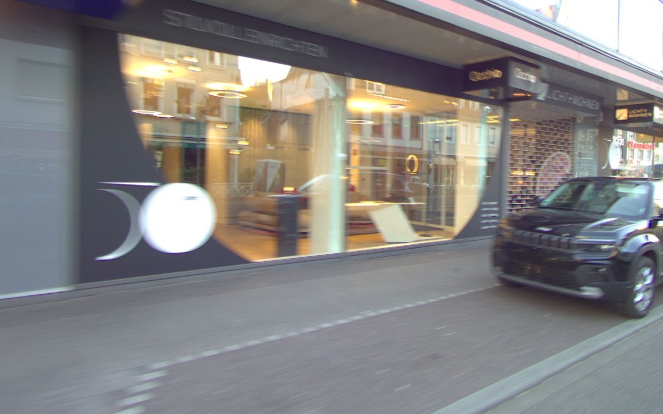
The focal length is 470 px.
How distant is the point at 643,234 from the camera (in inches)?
201

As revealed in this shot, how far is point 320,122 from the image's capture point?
7924 millimetres

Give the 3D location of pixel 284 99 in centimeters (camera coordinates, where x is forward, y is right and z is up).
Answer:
(1087, -106, 239)

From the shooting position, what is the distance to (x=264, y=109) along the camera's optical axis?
12398 millimetres

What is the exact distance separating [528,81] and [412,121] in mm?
6843

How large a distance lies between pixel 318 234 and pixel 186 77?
11.8 ft

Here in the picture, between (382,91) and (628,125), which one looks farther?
(628,125)

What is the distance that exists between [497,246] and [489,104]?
221 inches

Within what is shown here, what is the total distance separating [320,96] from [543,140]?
799 cm

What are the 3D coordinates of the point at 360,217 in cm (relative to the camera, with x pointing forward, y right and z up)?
(1253, 77, -26)

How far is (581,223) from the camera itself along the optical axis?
5.12m

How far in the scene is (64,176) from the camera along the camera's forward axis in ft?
17.3

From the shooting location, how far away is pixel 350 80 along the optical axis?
7.62 metres

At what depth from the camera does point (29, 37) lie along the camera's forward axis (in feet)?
16.3

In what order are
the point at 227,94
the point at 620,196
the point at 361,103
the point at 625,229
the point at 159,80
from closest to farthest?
the point at 625,229 < the point at 620,196 < the point at 159,80 < the point at 227,94 < the point at 361,103

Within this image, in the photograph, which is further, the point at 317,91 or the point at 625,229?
the point at 317,91

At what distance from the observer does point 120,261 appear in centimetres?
565

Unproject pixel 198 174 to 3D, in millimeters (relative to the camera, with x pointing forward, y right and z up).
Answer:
(16240, -4463, 1075)

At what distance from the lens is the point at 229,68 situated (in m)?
7.53

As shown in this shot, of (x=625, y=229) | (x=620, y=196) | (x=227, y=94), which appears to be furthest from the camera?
(x=227, y=94)

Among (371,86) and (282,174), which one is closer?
(371,86)

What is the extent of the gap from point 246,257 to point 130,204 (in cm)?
236

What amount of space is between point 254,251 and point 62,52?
410 cm
